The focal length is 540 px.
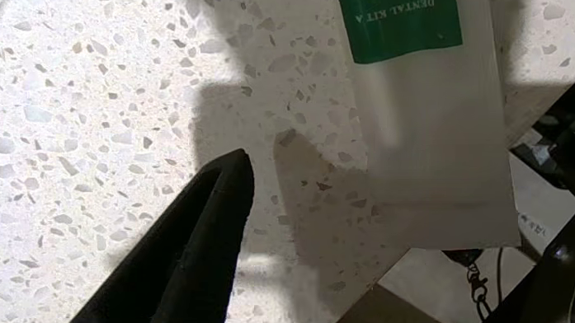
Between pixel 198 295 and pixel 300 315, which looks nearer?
pixel 198 295

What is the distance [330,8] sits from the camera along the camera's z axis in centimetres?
13.6

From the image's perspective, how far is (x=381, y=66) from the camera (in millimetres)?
128

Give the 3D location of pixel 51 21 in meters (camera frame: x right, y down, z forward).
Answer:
(-0.057, -0.034, 0.146)

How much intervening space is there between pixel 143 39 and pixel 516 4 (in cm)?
9.4

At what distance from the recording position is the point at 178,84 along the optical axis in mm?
150

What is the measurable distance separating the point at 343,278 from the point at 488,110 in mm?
75

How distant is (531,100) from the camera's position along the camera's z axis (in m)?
0.140

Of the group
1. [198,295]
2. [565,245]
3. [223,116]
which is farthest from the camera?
[565,245]

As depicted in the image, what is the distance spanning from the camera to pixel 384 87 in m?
0.131

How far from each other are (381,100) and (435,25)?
0.022 meters

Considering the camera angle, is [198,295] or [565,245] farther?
[565,245]

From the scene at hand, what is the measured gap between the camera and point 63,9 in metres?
0.144

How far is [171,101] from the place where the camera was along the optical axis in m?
0.152

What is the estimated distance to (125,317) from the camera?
0.092 metres

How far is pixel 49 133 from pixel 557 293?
25.1 centimetres

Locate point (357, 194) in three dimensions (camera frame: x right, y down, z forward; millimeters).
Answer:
(21, 10, 158)

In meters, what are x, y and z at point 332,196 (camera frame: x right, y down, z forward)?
(0.014, 0.010, 0.159)

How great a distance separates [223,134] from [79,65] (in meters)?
0.039

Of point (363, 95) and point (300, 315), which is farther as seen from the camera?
point (300, 315)

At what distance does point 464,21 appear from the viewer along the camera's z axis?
118 millimetres

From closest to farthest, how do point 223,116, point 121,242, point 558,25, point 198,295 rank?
point 198,295 → point 558,25 → point 223,116 → point 121,242
